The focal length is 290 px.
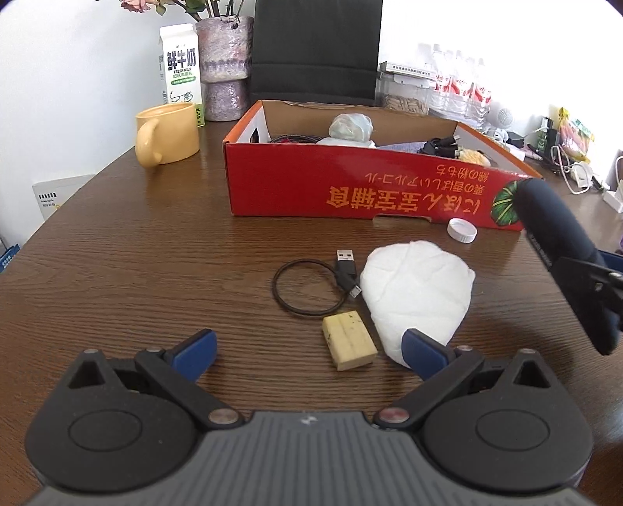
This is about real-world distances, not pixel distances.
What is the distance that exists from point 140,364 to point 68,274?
0.633ft

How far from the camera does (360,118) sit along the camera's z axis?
0.366 meters

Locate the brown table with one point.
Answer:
(117, 273)

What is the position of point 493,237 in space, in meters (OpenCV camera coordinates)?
(0.191, -0.023, 0.257)

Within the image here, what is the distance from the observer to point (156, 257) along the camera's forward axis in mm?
210

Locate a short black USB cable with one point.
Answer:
[312, 286]

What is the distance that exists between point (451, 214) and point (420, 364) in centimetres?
19.3

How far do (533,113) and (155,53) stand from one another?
1040mm

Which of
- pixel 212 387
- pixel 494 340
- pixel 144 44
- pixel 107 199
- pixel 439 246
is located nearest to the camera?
pixel 212 387

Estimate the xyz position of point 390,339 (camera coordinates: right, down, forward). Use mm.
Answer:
(45, 44, 153)

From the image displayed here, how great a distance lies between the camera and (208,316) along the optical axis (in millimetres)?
171

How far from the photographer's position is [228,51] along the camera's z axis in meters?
0.448

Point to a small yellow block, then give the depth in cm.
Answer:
(349,345), 14.6 cm

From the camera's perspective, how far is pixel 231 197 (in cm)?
24.2

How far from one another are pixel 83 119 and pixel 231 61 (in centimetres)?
55.0

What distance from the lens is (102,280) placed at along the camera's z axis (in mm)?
186

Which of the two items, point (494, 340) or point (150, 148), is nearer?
point (494, 340)

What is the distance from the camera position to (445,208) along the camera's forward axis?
9.94 inches

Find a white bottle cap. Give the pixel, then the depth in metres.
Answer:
(462, 231), 0.245 metres

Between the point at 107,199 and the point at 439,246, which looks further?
the point at 107,199

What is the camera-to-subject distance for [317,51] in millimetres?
461

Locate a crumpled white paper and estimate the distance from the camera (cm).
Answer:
[419, 288], 18.1 cm
